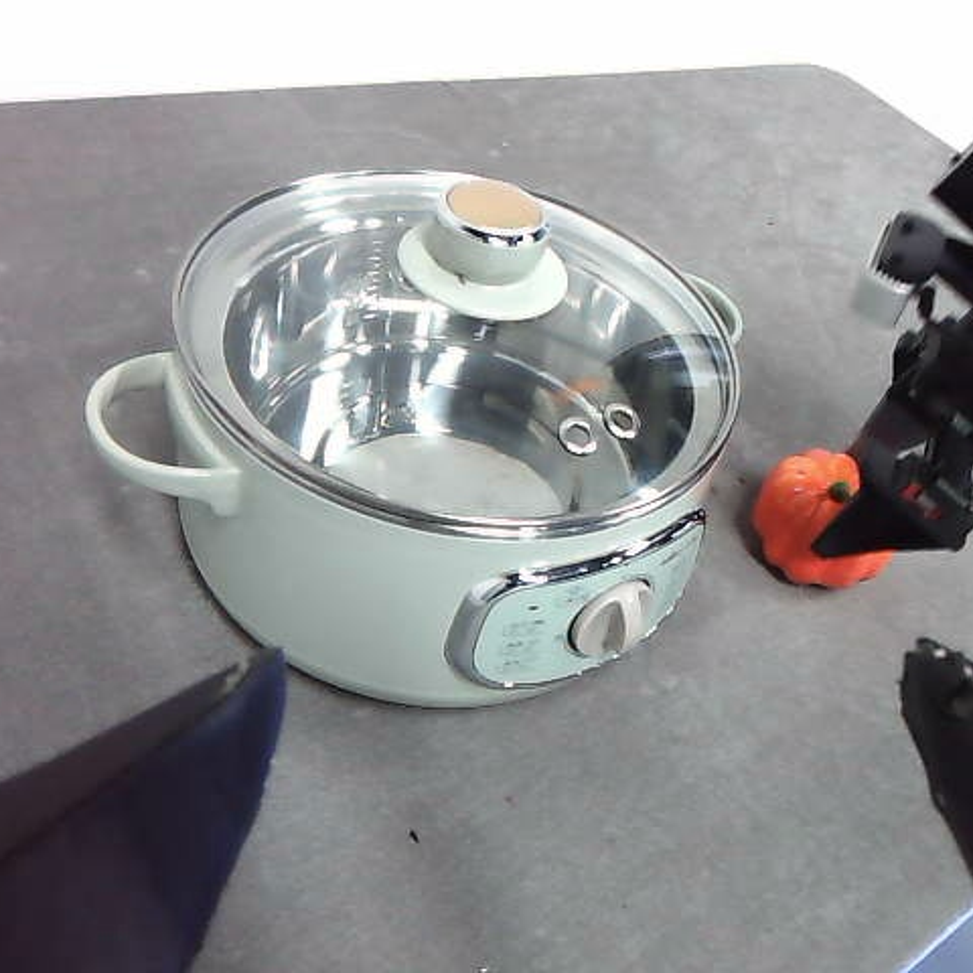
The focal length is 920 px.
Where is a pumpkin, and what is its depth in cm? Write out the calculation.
Pixel: (811, 485)
Edges: (788, 456), (843, 587)
Span in the image = √((843 − 788)² + (587 − 456)²) = 142 px
Actual span ≈ 8.0 cm
Depth = focal length × actual span ÷ span in the image = 920 × 8.0 ÷ 142 = 51.8 cm
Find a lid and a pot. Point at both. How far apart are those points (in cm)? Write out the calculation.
Lid: pixel (451, 353), depth ≈ 50.0 cm
Pot: pixel (451, 400), depth ≈ 52.2 cm
Offset across the image ≈ 2.3 cm
Depth offset = 52.2 − 50.0 = 2.2 cm
Distance = √(offset across the image² + depth offset²) = √(2.3² + 2.2²) = 3.2 cm
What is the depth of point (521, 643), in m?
0.363
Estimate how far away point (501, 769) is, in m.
0.414
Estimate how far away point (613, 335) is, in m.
0.477
